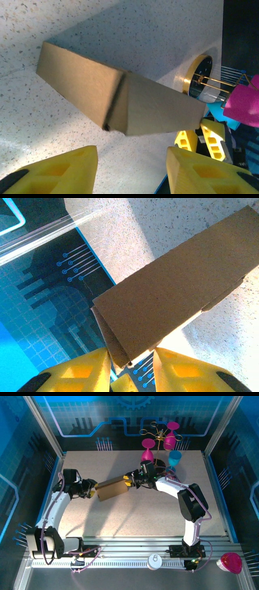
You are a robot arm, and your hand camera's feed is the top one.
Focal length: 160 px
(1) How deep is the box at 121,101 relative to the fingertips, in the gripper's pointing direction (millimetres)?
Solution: 20 mm.
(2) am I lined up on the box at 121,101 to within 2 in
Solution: Yes.
